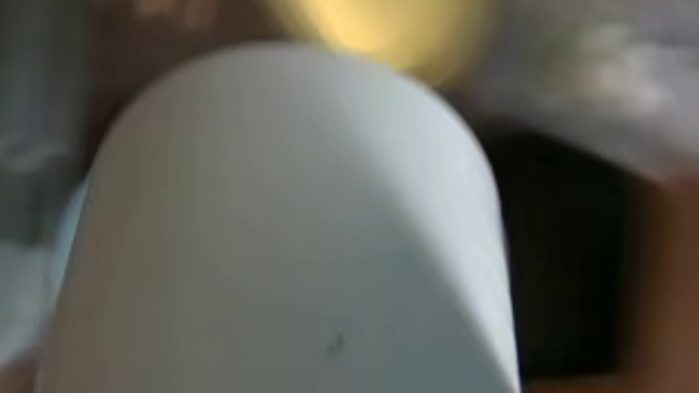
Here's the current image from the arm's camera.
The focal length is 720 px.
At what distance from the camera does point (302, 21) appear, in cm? 41.2 cm
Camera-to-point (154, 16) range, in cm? 34.5 cm
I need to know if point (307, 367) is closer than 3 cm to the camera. No
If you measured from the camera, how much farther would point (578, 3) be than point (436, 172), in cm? 39.8 cm
